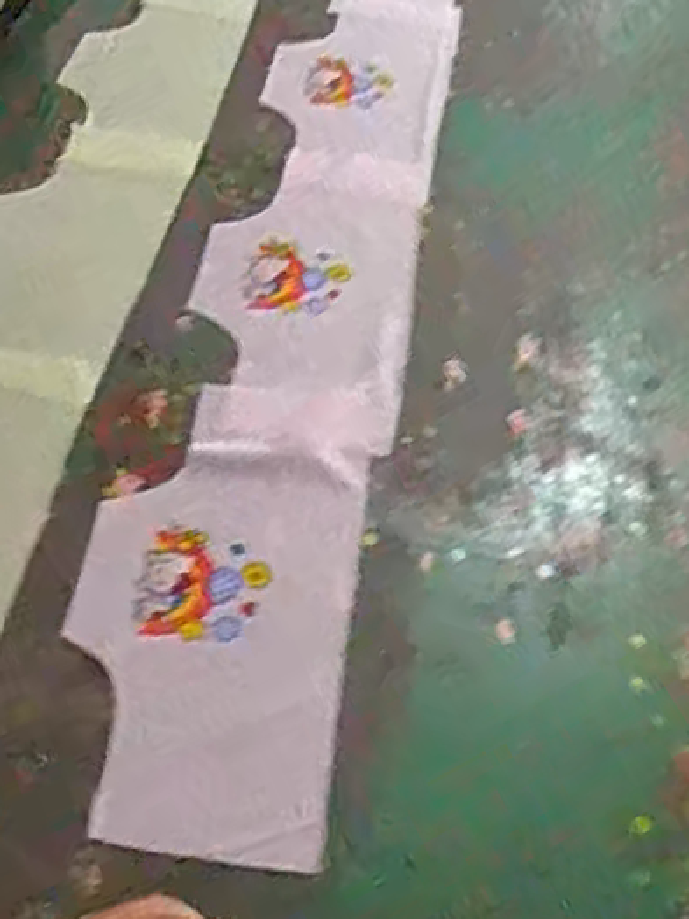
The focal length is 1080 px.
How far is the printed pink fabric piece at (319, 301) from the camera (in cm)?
84.7
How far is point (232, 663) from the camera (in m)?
0.653
